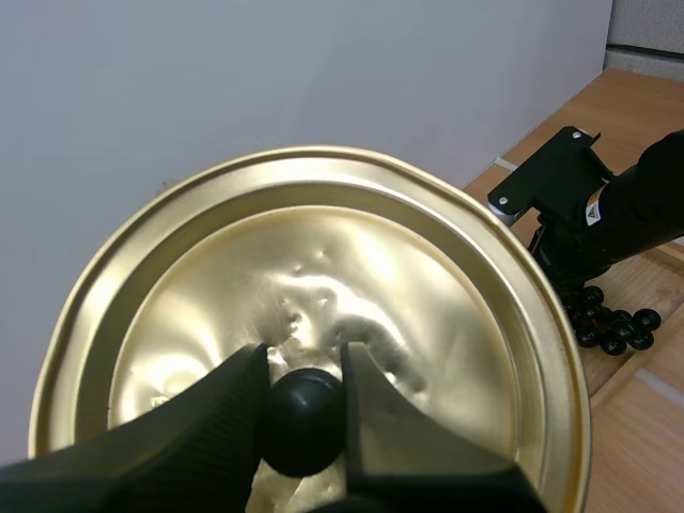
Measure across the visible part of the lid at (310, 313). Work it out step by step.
Actual span: about 15.8 cm
Edges: (74, 288), (571, 342)
Apparent span = sqrt((571 - 74)^2 + (342 - 288)^2) = 500 px
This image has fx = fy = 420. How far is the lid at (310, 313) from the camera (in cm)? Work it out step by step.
Distance = focal length * actual span / apparent span = 420 * 15.8 / 500 = 13.3 cm
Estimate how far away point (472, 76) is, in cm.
50.0
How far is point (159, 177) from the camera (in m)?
0.344
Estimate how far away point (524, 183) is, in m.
0.308
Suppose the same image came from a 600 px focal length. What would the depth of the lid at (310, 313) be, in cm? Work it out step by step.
Distance = focal length * actual span / apparent span = 600 * 15.8 / 500 = 19.0 cm
